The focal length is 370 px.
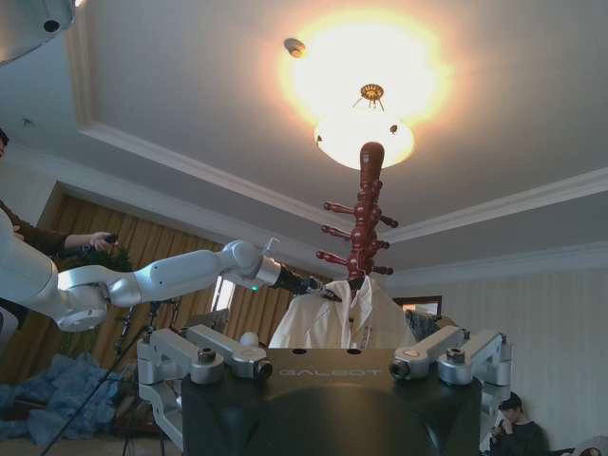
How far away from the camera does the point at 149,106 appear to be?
306.4 cm

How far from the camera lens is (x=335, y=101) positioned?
2.527 m

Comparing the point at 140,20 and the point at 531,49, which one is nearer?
the point at 531,49

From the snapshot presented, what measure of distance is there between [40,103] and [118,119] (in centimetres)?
58.8

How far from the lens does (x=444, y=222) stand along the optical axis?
3.787 m

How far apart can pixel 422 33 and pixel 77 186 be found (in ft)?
12.638

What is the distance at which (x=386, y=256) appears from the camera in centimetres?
493.9

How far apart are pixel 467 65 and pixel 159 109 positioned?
2337 mm

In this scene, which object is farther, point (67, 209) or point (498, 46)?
point (67, 209)

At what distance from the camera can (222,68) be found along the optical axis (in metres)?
2.457

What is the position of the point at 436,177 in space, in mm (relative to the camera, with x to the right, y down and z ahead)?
(1166, -454, 3165)

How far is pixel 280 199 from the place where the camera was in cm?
420.8

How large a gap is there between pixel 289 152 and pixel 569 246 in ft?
9.242

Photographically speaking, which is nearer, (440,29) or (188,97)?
(440,29)

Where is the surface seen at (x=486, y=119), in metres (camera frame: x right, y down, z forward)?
(1.204, -0.716, 2.377)

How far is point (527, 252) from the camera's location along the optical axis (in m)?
3.862

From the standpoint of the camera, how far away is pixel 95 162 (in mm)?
3966

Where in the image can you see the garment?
(332, 318)
